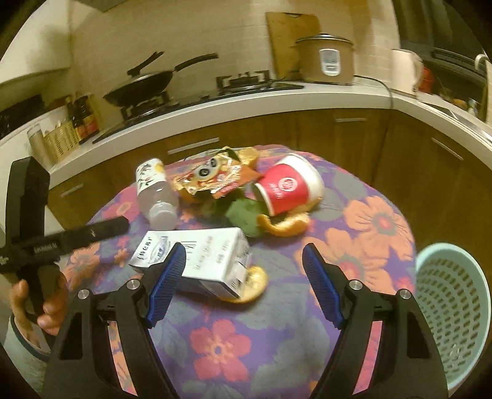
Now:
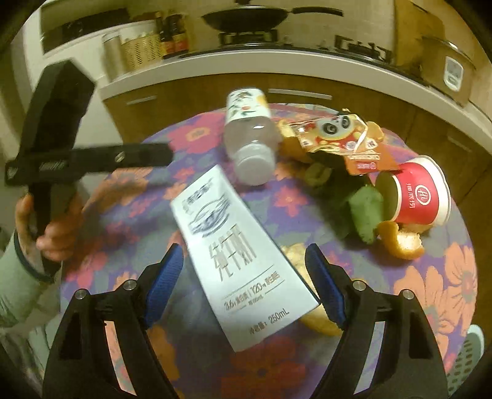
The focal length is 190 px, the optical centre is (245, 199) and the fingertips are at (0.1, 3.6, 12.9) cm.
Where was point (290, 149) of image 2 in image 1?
[186, 197]
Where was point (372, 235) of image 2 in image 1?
[257, 230]
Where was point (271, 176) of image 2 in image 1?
[177, 221]
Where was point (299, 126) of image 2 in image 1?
[183, 179]
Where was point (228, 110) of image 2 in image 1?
[137, 184]
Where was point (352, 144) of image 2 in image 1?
[221, 176]
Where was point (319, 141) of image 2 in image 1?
[200, 184]
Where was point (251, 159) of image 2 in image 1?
[157, 215]
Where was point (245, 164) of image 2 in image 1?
[156, 220]
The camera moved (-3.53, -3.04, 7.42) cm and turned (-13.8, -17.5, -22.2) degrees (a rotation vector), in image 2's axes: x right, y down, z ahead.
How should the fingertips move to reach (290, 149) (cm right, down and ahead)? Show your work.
Match in image 1: (186, 197)
Lens distortion: too large to triangulate
Depth by eye ≈ 20.3 cm
Right of the camera ≈ 4.9 cm
Down from the camera ≈ -5.7 cm
Offset = (right, down, depth) - fingertips = (4.9, -5.7, 20.3) - (0.1, 3.6, 12.9) = (4.8, -9.3, 7.4) cm
Between the fingers? no
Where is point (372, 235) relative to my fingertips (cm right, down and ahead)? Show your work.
Match in image 1: (257, 230)
Lens distortion: too large to triangulate
Depth by eye ≈ 12.8 cm
Right of the camera ≈ 10.4 cm
Down from the camera ≈ 3.0 cm
Offset = (right, down, depth) - fingertips = (10.4, 3.0, 12.8) - (0.1, 3.6, 12.9) = (10.3, -0.6, -0.1) cm
Between the fingers? no
